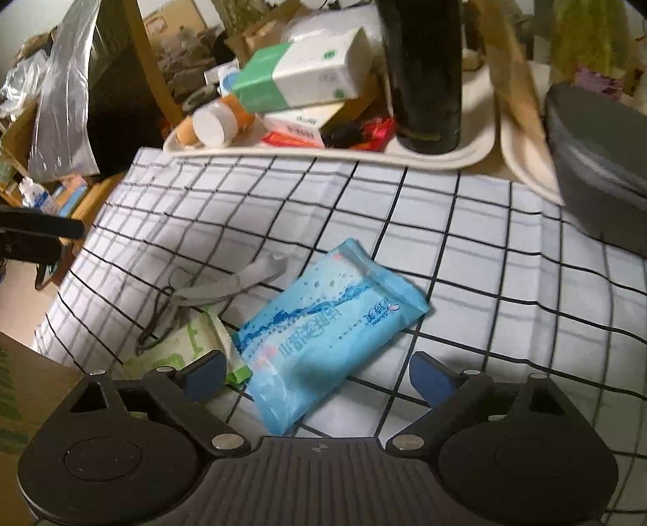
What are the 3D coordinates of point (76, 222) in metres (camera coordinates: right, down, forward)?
(-0.217, -0.040, 0.205)

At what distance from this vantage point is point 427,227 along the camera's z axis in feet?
0.728

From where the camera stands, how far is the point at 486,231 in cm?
20.6

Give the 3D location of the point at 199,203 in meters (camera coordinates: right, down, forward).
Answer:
(-0.133, -0.066, 0.310)

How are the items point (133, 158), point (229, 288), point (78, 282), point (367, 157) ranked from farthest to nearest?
point (133, 158) > point (78, 282) > point (367, 157) > point (229, 288)

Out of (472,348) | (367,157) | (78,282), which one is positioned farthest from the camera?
(78,282)

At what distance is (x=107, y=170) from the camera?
1.606 ft

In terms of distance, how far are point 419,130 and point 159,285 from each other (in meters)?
0.278

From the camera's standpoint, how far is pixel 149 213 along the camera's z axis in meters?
0.333

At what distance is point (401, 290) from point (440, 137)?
0.491 feet

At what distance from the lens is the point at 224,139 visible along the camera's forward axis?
319mm

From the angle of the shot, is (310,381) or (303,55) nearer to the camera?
(310,381)

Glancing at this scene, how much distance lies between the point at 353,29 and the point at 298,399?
34.0 centimetres

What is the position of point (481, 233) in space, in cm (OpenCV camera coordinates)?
(11.7, -2.3, 20.6)

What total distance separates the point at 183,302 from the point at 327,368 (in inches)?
5.32

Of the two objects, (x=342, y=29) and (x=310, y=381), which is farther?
(x=342, y=29)

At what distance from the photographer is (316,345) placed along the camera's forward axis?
0.599 feet

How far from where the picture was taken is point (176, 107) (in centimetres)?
62.9

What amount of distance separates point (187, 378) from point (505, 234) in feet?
0.719

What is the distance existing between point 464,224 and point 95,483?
244mm

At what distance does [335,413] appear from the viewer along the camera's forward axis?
0.169m

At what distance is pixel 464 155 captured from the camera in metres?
0.234

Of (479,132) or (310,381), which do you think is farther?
(479,132)
